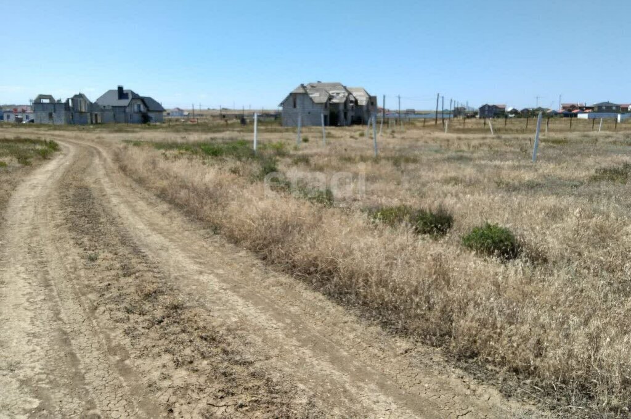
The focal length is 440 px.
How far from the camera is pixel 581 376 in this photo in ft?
11.1

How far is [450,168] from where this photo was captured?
16344 mm

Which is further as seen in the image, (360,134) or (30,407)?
(360,134)

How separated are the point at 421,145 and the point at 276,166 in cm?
1499

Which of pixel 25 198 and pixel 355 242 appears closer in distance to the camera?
pixel 355 242

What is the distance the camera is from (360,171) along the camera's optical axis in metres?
15.9

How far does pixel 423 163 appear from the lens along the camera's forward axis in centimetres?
1848

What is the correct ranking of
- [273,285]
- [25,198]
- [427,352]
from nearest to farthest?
1. [427,352]
2. [273,285]
3. [25,198]

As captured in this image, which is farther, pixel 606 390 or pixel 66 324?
pixel 66 324

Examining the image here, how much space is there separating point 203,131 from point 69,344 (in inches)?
2116

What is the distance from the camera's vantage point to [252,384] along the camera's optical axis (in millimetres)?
3461

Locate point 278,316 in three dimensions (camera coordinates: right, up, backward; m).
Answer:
(-0.40, -1.14, -4.69)

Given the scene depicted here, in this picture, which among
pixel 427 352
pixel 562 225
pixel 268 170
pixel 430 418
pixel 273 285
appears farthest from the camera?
pixel 268 170

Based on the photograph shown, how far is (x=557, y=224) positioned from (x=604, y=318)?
11.1 ft

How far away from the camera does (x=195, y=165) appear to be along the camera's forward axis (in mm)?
14422

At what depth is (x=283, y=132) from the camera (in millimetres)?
51531

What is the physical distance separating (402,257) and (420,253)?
0.31 m

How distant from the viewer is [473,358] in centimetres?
384

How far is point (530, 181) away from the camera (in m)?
13.2

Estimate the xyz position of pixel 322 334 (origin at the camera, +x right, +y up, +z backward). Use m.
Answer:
(0.07, -1.23, -4.30)

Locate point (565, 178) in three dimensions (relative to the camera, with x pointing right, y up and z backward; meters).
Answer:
(7.86, 0.97, -13.76)

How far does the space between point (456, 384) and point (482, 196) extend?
24.6 feet

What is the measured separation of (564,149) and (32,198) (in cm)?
2430
